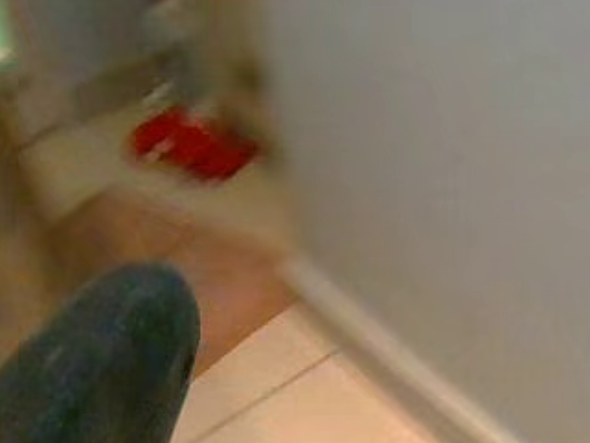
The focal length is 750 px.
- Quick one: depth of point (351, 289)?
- That's 0.995 m.
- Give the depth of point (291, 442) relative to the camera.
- Approximately 0.936 m.
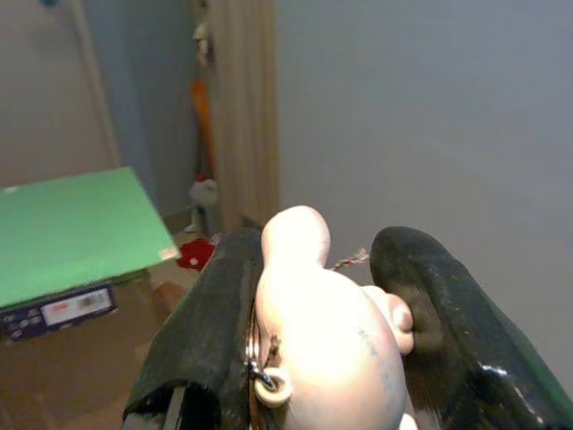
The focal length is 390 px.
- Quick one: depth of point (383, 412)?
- That's 0.059 m.
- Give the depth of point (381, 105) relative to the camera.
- Approximately 0.581 m.
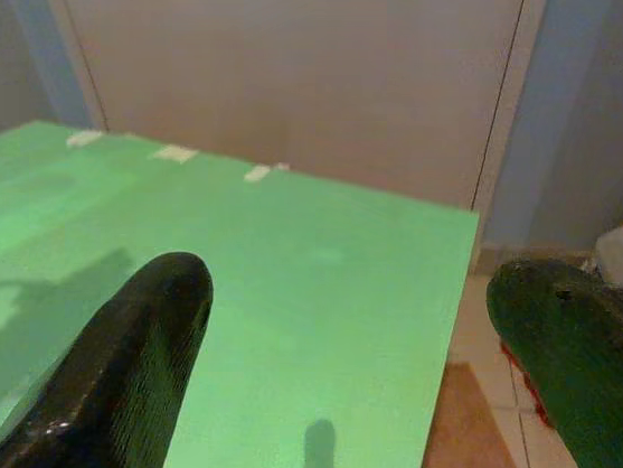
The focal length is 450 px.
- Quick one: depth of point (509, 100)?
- That's 0.867 m.
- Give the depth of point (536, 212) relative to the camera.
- Approximately 0.984 m.
